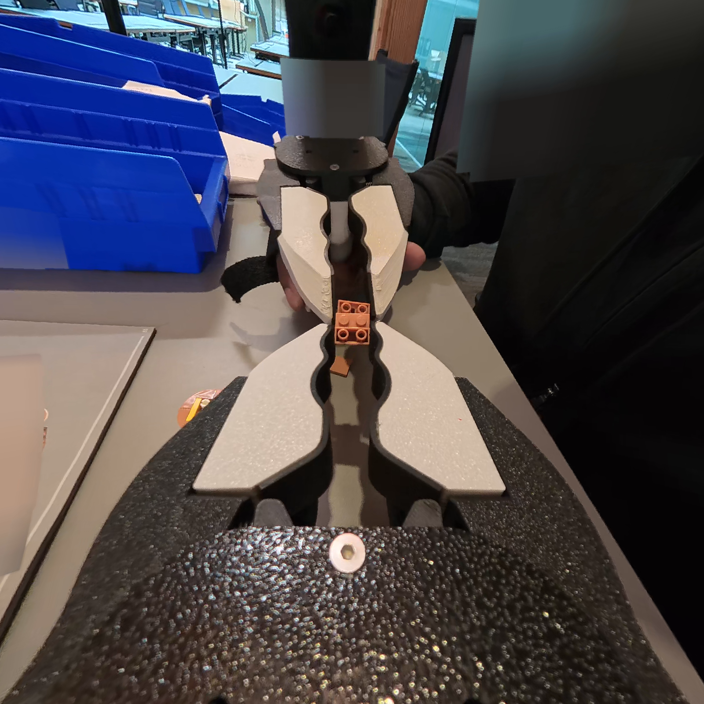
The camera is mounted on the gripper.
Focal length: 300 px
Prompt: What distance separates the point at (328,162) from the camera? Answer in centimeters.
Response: about 18.4 cm

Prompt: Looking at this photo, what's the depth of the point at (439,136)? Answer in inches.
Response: about 31.7 in

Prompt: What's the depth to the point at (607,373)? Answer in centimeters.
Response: about 21.6 cm

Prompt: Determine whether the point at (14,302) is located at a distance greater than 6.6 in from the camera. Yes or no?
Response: yes

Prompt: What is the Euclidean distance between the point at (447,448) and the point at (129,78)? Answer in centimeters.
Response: about 66.0 cm

